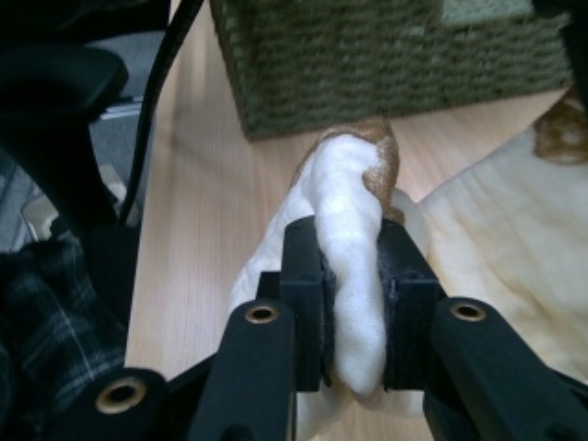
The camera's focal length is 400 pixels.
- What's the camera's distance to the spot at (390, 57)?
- 27.8 centimeters, roughly.
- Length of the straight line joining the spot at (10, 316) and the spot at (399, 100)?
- About 32.6 centimeters.
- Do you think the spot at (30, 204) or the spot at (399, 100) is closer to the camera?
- The spot at (399, 100).
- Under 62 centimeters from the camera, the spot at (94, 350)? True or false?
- True
